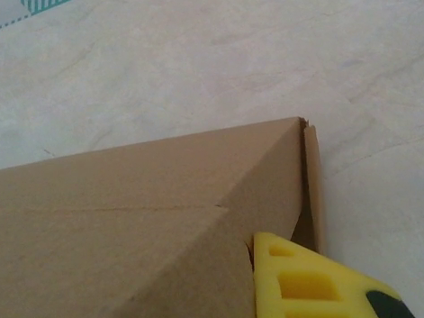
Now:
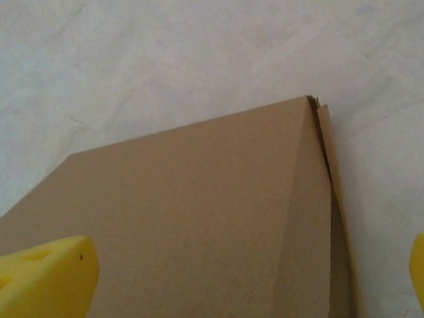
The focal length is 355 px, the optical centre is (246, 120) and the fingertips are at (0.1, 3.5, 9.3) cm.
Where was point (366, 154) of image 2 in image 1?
[349, 191]
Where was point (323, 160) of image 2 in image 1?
[301, 175]
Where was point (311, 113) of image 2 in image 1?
[298, 129]
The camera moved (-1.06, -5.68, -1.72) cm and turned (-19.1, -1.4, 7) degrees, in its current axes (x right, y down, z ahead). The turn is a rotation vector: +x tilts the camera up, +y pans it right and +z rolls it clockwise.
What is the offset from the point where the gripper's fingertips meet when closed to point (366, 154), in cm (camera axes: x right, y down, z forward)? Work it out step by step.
Match in image 1: (349, 191)
Lens distortion: small
Without the rotation = (349, 191) rotated by (19.1, 1.4, -7) degrees = (359, 58)
Shift in y = 58 - 154 = -96 px
Pixels from centre = 58 - 120 = -62 px
Depth = (focal length * move down - pixels from centre * move ahead) / shift = (355 * (-5.68) - (-62) * (-1.72)) / (-96) = (-2016.4 - 106.64) / (-96) = -2123.04 / (-96) = 22.1 cm
Right of the camera = (x - centre x) * depth / focal length = (366 - 246) * 22.1 / 355 = 7.5 cm
Down from the camera = (y - centre y) * depth / focal length = (154 - 120) * 22.1 / 355 = 2.1 cm
From the fingertips = (right, down, depth) - fingertips = (7.5, 2.1, 22.1) - (0.1, 3.5, 9.3) = (7.4, -1.4, 12.8) cm
Between the fingers? no
